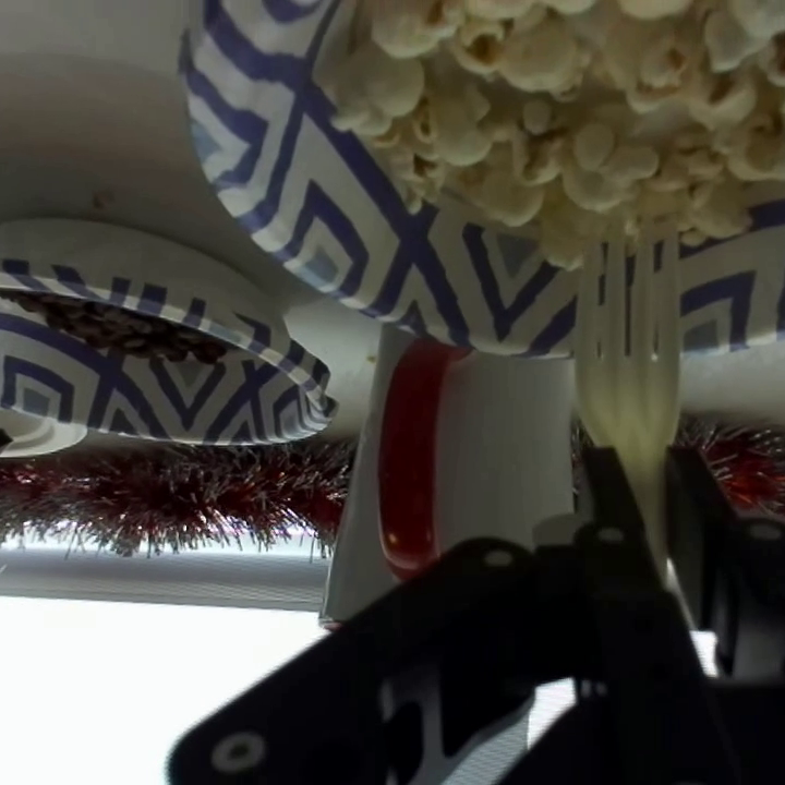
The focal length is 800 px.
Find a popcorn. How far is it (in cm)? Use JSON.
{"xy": [552, 119], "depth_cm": 17.1}
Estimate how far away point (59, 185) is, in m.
0.228
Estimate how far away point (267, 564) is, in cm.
60.0
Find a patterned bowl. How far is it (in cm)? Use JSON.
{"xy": [444, 261], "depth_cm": 20.6}
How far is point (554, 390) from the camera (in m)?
0.266
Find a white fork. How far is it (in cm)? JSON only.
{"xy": [630, 394], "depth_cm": 17.2}
